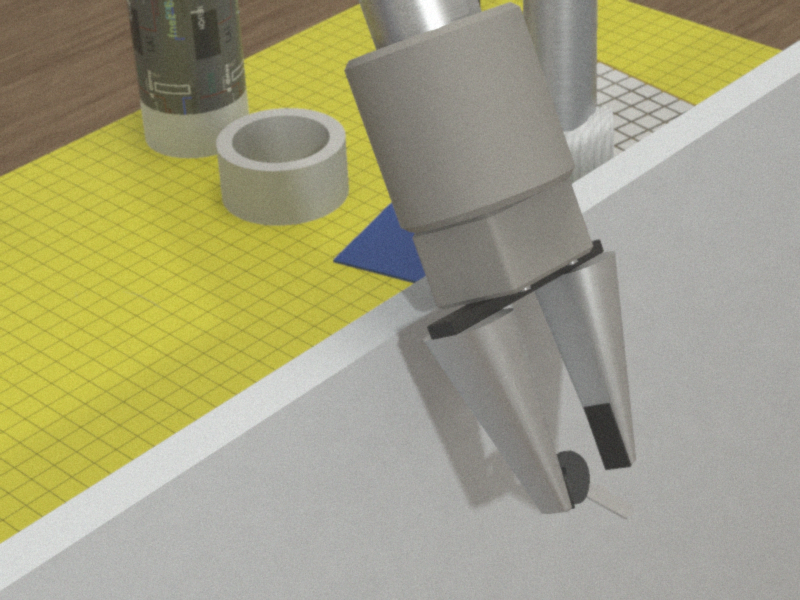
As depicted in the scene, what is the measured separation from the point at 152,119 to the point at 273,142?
10.7 centimetres

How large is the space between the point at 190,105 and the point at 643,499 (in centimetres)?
62.3

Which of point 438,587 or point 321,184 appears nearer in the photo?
point 438,587

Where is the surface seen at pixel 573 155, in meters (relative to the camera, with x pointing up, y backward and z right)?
(0.088, -1.101, 0.105)

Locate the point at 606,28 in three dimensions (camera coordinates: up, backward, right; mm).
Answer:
(247, -1646, 188)

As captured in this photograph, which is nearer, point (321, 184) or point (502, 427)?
point (502, 427)

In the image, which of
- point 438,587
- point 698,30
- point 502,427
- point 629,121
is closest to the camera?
point 502,427

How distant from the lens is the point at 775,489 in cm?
109.8

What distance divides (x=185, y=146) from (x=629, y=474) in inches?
25.12

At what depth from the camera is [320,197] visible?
1.382 metres

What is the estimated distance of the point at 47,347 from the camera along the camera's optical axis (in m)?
1.262

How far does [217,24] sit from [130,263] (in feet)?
0.696

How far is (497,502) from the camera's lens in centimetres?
85.9

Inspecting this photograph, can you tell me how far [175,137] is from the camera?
4.820 ft

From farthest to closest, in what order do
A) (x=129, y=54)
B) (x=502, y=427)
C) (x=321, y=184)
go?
(x=129, y=54)
(x=321, y=184)
(x=502, y=427)

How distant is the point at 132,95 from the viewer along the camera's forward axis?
3.303 meters

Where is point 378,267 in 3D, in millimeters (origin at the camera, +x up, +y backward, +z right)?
(24, -1324, -16)

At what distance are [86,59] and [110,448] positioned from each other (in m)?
2.373

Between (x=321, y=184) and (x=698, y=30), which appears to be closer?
(x=321, y=184)

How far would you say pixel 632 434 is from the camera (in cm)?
76.1

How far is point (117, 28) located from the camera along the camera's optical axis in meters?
3.545

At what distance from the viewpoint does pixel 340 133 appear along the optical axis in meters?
1.402

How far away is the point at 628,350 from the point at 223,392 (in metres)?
0.388
